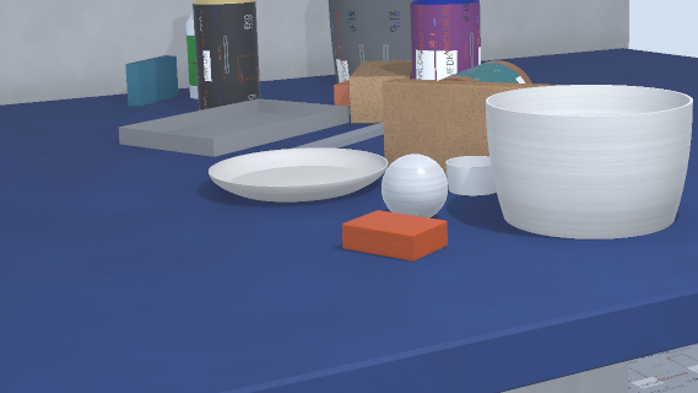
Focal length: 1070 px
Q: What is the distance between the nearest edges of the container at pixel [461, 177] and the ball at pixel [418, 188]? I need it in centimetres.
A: 4.9 centimetres
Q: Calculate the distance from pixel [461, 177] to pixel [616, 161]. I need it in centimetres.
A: 15.4 centimetres
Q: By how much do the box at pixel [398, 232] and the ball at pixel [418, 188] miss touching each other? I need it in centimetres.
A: 1.8 centimetres
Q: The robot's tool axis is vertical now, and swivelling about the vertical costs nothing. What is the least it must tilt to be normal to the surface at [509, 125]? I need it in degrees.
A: 89°
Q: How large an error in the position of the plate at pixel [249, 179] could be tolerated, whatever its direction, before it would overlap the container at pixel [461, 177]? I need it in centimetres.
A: 4.4 centimetres
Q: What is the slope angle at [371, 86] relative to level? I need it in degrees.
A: 90°
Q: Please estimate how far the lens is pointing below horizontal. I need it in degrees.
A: 14°
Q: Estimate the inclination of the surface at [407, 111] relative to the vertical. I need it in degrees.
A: 0°
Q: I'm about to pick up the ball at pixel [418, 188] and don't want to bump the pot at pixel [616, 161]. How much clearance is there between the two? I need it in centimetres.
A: 2.9 centimetres
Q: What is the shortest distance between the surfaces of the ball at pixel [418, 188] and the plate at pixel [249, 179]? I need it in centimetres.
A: 4.7 centimetres
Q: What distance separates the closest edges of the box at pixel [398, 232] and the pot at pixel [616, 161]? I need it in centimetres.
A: 5.1 centimetres
